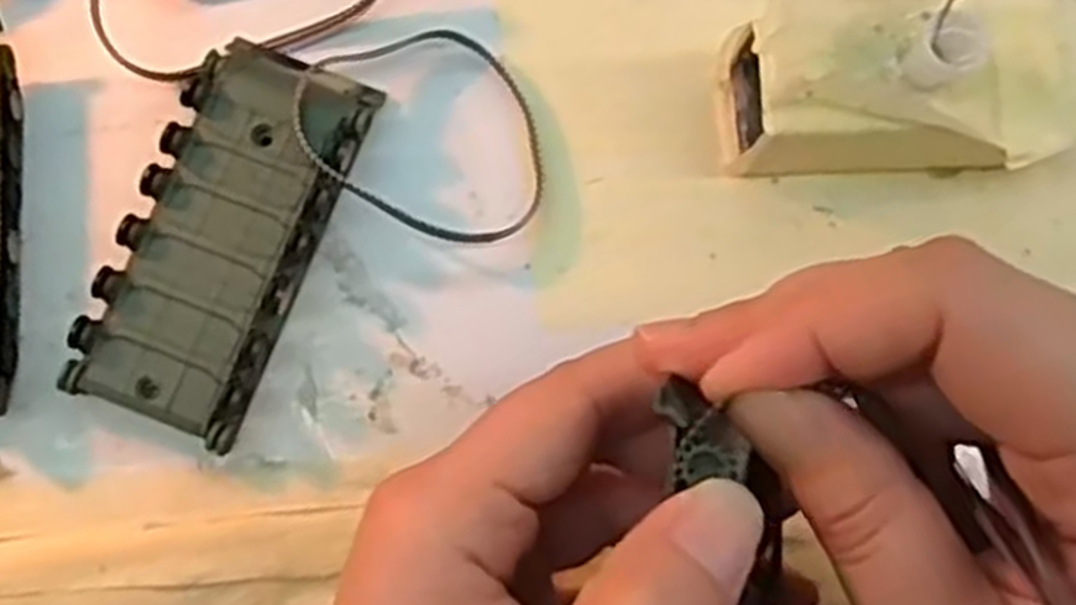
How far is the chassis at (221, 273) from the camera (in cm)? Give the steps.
Opposite edges: (296, 59), (138, 416)
Real size ≈ 9.5 cm
Size in pixels = √((296 − 138)² + (416 − 59)²) = 390 px
Focal length ≈ 1110 px
Depth = focal length × real size ÷ size in pixels = 1110 × 9.5 ÷ 390 = 27.0 cm
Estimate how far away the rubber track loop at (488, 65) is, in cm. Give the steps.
Opposite edges: (293, 130), (539, 132)
Real size ≈ 6.1 cm
Size in pixels = √((539 − 293)² + (132 − 130)²) = 246 px
Depth = focal length × real size ÷ size in pixels = 1110 × 6.1 ÷ 246 = 27.5 cm
